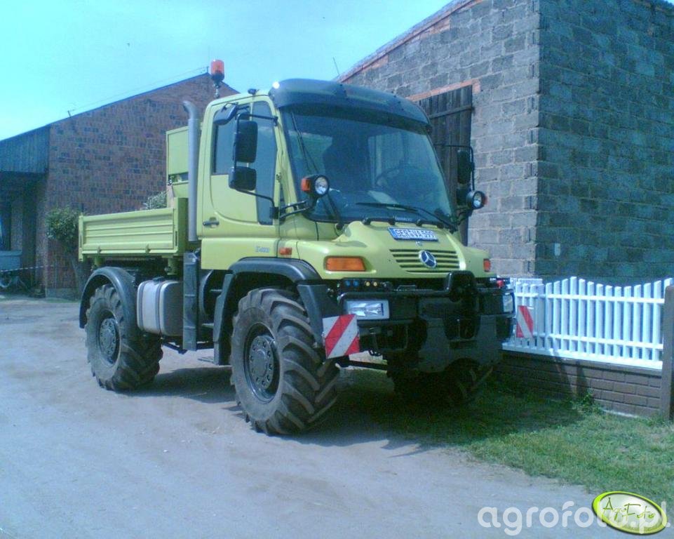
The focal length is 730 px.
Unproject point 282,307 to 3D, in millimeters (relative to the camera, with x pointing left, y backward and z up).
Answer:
(447, -5973, -307)

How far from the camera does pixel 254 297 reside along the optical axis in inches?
247

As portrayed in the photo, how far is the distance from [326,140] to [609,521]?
382 cm

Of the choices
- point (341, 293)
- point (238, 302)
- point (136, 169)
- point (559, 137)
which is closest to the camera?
point (341, 293)

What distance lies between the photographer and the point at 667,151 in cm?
1136

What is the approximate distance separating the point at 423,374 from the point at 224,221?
254cm

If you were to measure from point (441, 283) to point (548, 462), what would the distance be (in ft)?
5.60

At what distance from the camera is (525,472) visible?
17.7 feet

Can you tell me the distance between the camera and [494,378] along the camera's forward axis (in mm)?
8383

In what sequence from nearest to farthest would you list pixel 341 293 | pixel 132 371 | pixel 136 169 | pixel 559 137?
1. pixel 341 293
2. pixel 132 371
3. pixel 559 137
4. pixel 136 169

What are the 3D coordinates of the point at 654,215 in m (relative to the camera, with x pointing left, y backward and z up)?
(-4.83, -11.13, 0.83)

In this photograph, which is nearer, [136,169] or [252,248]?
[252,248]

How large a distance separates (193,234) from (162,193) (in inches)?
577

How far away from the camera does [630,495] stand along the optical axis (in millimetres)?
4922

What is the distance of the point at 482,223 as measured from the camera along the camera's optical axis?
1027 cm

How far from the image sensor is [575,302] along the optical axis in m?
7.79

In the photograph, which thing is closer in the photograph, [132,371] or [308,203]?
[308,203]

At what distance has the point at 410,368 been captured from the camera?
6.09 metres

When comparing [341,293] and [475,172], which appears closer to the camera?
[341,293]

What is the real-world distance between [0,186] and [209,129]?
63.7 ft

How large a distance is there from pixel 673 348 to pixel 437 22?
6.53 meters

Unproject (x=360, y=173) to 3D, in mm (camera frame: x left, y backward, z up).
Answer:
(-210, -6629, 868)

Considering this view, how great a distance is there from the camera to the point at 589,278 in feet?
33.7
